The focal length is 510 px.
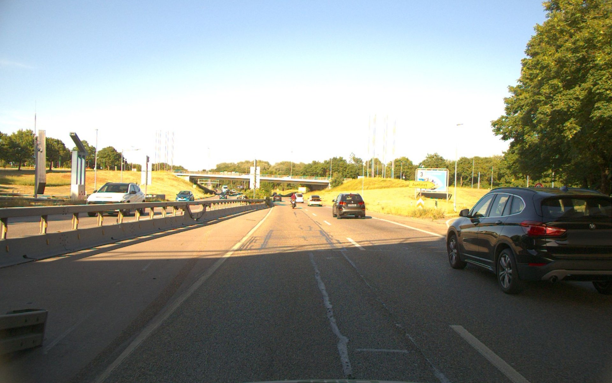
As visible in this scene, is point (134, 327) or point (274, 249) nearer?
point (134, 327)

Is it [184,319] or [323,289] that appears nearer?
[184,319]

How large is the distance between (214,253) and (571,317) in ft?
27.9

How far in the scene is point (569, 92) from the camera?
73.5 ft

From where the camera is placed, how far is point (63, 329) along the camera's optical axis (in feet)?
18.0

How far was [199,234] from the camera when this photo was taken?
17248 millimetres

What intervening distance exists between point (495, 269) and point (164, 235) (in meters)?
10.6

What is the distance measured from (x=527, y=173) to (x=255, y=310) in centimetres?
3782

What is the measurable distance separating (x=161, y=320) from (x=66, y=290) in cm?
201

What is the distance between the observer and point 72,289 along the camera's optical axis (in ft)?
24.4

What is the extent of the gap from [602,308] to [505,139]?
41.5m

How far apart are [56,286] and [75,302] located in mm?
1029

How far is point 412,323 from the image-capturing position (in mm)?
6143

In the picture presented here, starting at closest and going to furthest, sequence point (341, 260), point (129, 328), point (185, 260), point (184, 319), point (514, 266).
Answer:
point (129, 328) → point (184, 319) → point (514, 266) → point (185, 260) → point (341, 260)

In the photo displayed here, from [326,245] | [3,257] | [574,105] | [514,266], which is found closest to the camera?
[514,266]

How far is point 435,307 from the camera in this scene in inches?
275

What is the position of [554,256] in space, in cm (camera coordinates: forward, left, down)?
(665, -315, 83)

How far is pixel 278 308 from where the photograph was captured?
6935mm

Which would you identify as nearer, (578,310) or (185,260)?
(578,310)

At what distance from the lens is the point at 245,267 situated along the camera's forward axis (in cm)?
1064

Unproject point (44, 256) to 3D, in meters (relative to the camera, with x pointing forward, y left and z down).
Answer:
(9.93, 5.15, 1.25)

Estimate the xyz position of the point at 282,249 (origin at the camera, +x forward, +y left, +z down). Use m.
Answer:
(14.09, 0.79, 1.59)

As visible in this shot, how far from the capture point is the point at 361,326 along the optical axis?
19.5 feet
